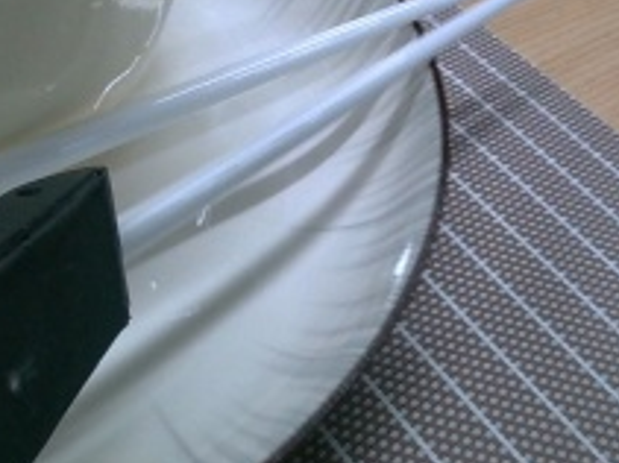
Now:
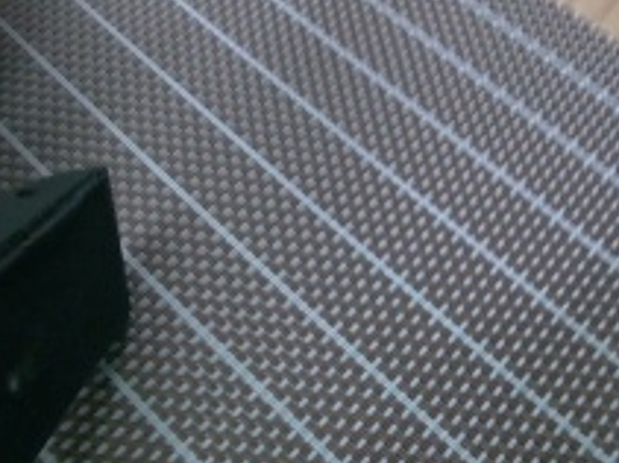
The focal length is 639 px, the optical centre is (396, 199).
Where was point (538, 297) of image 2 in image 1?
out of view
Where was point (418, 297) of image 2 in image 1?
out of view
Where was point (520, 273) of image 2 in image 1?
out of view
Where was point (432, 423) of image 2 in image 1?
out of view
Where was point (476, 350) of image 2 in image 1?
out of view
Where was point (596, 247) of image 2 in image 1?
out of view
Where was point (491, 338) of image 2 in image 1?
out of view
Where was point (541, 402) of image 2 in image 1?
out of view
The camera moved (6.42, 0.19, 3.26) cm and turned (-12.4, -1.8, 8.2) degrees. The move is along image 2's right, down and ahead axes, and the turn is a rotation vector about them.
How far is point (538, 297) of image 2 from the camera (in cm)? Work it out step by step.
Match in image 1: out of view, so can't triangulate
Estimated depth ≈ 9.8 cm
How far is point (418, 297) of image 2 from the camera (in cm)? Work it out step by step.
Match in image 1: out of view, so can't triangulate
Estimated depth ≈ 9.8 cm
